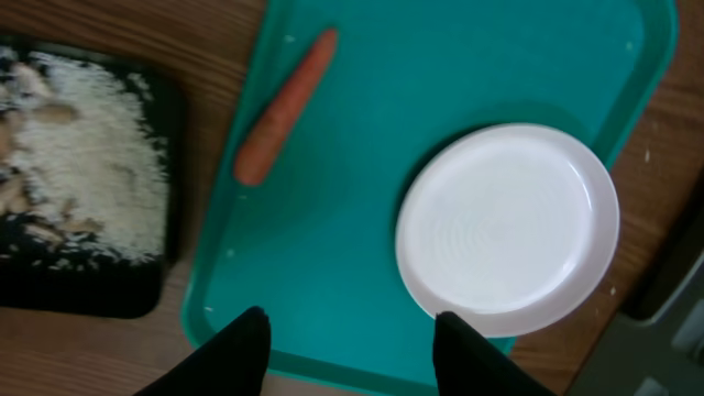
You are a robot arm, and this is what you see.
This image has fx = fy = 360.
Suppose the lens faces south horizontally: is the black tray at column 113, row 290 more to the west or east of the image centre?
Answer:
East
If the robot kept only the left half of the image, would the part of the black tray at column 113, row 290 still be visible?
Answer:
Yes
